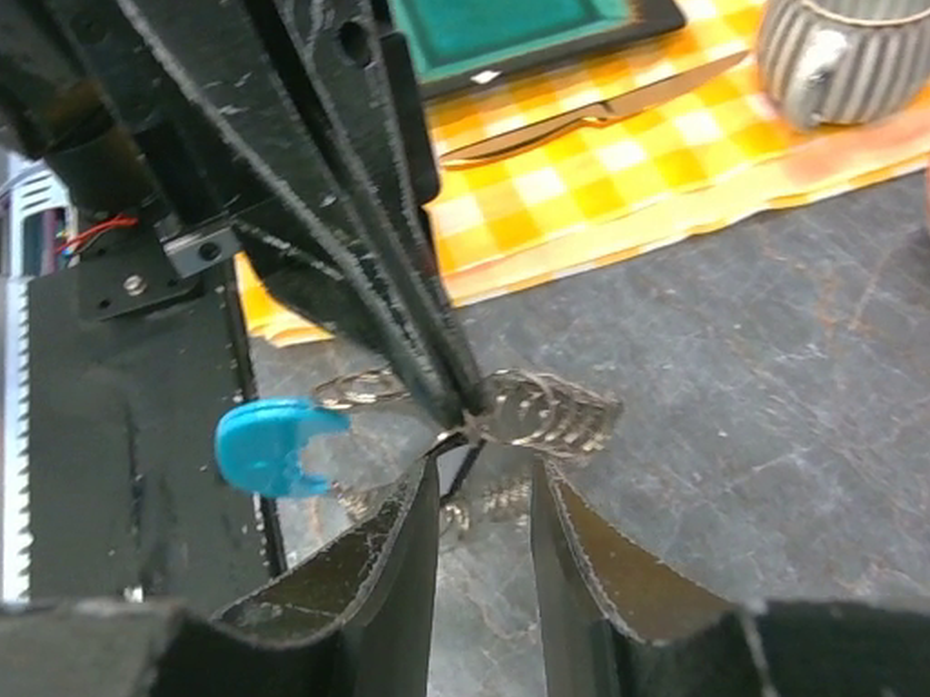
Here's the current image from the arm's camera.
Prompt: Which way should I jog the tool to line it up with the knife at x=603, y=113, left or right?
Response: Right

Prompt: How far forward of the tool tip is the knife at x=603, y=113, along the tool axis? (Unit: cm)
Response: 33.4 cm

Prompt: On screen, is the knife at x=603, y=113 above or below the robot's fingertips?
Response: Above

